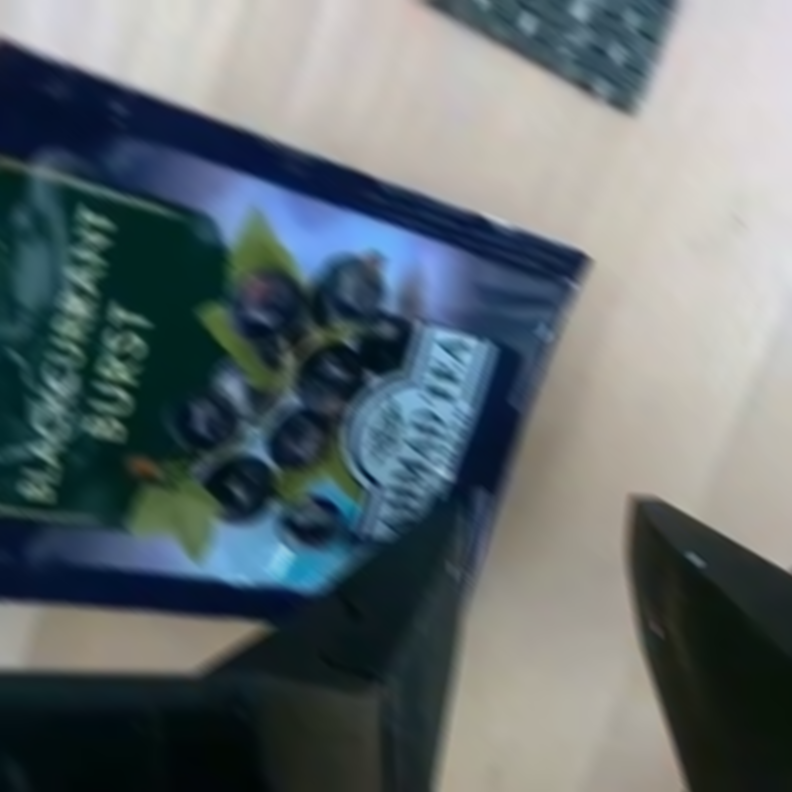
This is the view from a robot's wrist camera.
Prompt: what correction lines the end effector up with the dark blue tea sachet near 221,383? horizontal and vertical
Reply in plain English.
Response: Needs 41 mm left and 26 mm up to point at the dark blue tea sachet near 221,383.

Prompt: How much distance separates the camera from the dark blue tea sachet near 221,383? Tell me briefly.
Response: Estimated at 94 mm.

